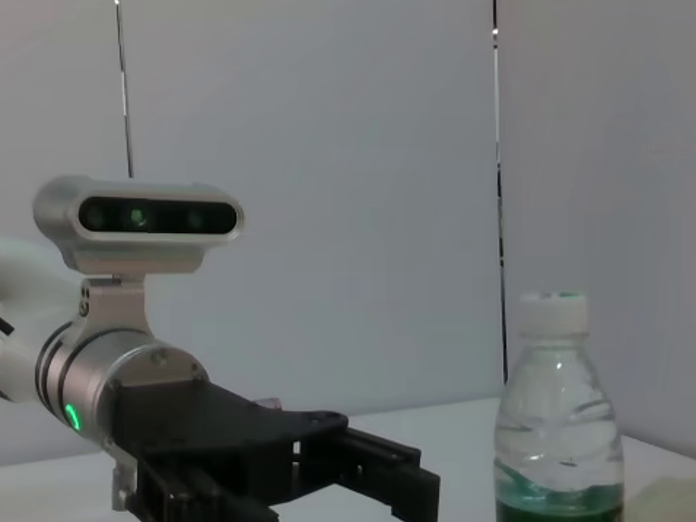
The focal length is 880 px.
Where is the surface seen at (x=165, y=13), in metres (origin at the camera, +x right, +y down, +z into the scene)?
(-0.181, -0.245, 0.885)

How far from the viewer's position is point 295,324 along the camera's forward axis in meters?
0.938

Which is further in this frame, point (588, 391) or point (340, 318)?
point (340, 318)

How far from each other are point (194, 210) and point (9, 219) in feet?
1.605

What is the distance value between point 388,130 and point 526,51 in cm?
16.9

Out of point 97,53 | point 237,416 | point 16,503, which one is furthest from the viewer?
point 97,53

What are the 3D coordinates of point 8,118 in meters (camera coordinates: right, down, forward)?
(-0.320, -0.134, 0.839)

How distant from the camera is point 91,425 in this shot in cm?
38.6

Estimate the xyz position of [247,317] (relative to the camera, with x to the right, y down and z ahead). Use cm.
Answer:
(-10.6, 5.9, 92.2)

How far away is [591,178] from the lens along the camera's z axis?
0.873 meters

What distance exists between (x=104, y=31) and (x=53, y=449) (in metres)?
0.409

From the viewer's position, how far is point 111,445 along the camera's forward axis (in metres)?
0.372

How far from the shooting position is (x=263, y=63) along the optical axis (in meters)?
0.919

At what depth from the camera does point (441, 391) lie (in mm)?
994

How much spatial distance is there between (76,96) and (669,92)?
1.792 feet

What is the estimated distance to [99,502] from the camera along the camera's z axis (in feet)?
2.285

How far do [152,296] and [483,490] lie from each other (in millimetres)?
395

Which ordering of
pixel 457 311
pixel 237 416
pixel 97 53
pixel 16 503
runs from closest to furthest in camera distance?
1. pixel 237 416
2. pixel 16 503
3. pixel 97 53
4. pixel 457 311

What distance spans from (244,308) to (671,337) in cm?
41.8

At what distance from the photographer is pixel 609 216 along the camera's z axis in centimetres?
85.3

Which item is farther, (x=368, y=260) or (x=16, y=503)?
(x=368, y=260)

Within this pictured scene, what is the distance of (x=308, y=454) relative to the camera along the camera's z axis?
1.177 ft

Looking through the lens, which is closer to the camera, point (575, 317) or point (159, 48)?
point (575, 317)
